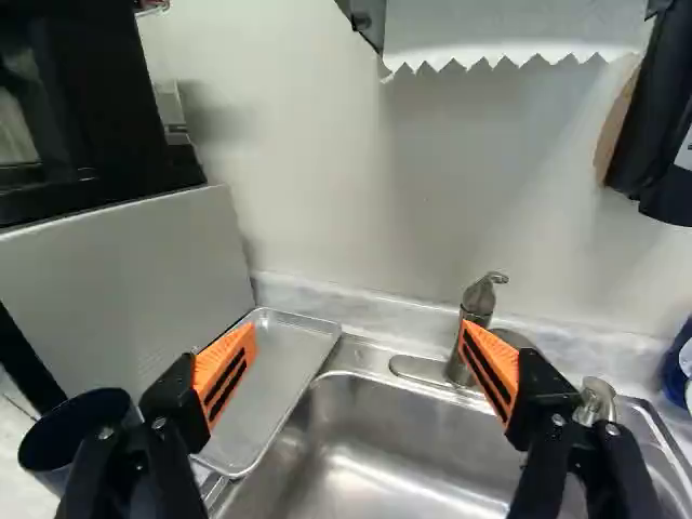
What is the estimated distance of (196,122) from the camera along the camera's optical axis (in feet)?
1.778

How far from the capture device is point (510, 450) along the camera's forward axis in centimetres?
42.2

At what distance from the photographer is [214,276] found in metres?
0.508

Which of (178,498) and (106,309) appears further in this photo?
(106,309)

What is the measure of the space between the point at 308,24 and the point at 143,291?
0.488 m

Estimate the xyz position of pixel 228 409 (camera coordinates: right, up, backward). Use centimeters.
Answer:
(-21.0, -22.9, -42.6)

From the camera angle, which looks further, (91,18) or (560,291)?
(560,291)

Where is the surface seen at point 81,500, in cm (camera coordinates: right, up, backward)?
(-8.7, -7.3, -7.7)

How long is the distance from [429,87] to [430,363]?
1.557ft

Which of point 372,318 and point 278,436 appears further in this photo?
point 372,318

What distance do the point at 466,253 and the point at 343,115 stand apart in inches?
13.01

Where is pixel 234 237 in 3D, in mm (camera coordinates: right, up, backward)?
(-254, 71, -539)

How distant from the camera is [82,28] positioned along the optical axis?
28.8cm

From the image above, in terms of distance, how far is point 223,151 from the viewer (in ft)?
1.810

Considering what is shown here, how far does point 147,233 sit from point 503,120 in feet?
1.802

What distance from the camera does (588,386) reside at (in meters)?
0.389

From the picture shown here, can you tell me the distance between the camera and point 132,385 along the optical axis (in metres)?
0.389

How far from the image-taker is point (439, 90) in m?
0.386

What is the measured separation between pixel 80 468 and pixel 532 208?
531 millimetres

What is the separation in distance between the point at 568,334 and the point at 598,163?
287mm

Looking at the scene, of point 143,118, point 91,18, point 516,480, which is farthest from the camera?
point 516,480

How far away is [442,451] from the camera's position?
1.549 feet

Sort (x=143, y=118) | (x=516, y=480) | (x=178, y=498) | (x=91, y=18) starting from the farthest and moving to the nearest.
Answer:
(x=516, y=480)
(x=143, y=118)
(x=91, y=18)
(x=178, y=498)
